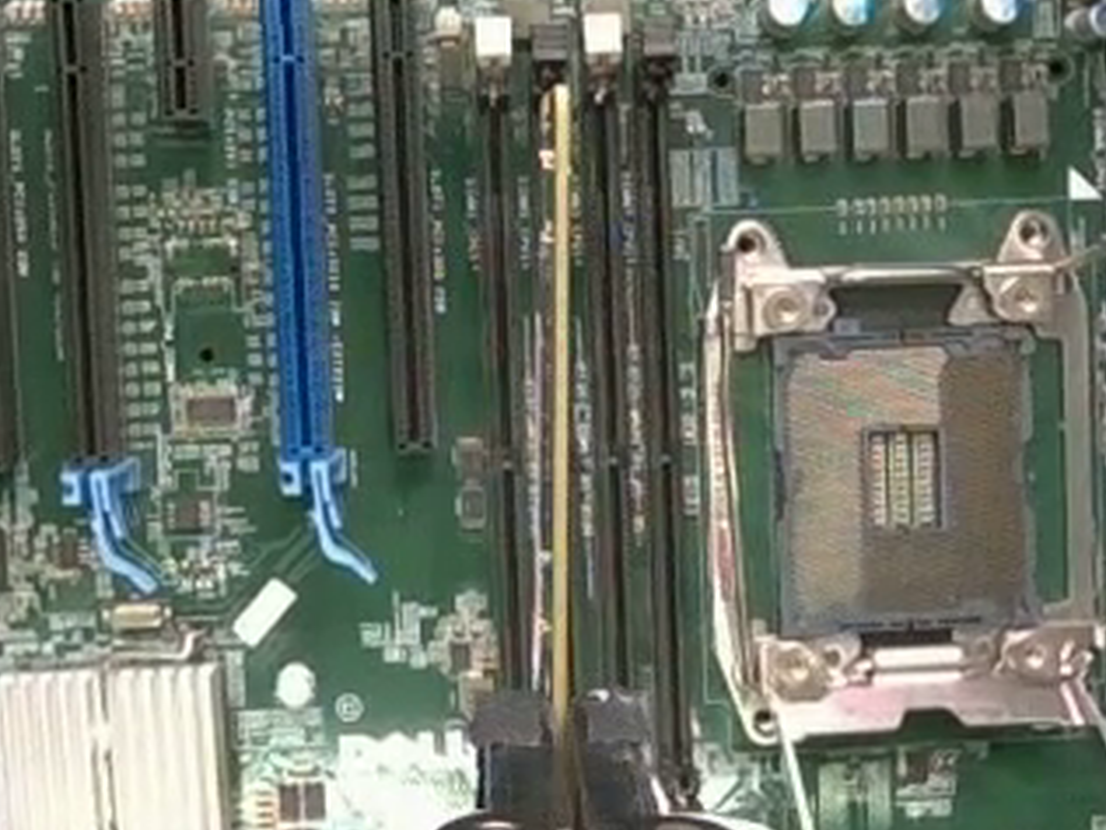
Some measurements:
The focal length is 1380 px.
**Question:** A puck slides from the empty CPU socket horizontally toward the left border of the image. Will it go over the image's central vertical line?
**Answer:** Yes

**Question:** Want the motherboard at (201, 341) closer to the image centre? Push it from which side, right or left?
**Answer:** Left

